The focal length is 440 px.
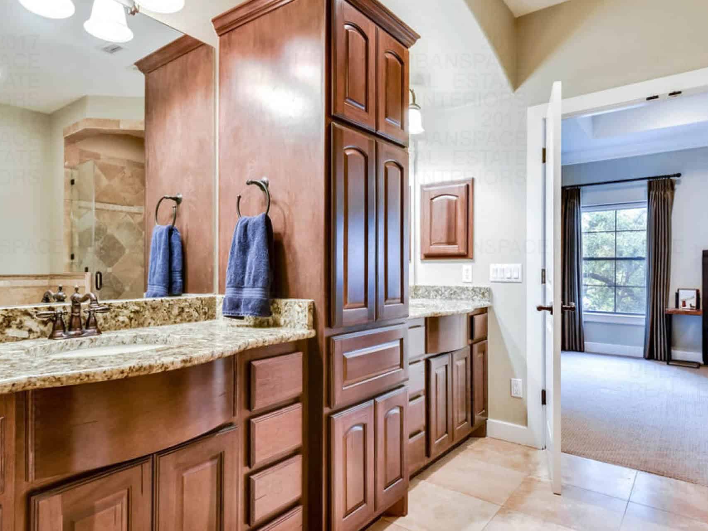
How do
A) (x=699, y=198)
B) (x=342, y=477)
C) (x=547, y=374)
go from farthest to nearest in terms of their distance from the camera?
1. (x=699, y=198)
2. (x=547, y=374)
3. (x=342, y=477)

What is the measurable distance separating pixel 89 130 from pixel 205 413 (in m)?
1.13

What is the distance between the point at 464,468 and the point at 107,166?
2.37m

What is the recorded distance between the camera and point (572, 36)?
8.94 feet

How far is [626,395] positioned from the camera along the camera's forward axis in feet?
13.1

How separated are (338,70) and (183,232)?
0.94 m

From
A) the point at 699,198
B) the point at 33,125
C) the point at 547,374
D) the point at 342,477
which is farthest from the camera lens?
the point at 699,198

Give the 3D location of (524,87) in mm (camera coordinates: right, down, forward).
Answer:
(1098, -1151, 2889)

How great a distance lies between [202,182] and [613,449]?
2884 millimetres

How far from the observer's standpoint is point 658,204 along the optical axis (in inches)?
216

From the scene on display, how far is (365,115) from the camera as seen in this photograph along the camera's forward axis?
5.76 feet

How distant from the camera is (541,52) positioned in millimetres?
2829

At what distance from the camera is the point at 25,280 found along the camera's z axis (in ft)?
4.53

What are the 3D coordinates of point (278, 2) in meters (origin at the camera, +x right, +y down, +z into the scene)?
(-0.29, -1.02, 1.69)

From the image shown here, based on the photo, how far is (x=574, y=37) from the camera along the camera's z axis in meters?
2.72

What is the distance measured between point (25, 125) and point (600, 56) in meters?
2.89

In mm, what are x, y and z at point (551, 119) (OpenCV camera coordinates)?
(1045, -774, 2381)

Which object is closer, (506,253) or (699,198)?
(506,253)

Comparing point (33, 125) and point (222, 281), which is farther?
point (222, 281)

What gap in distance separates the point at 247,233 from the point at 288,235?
0.51ft

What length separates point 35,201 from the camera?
4.59 ft

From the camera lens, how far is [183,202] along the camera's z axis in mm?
1875

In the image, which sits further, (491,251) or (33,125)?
(491,251)
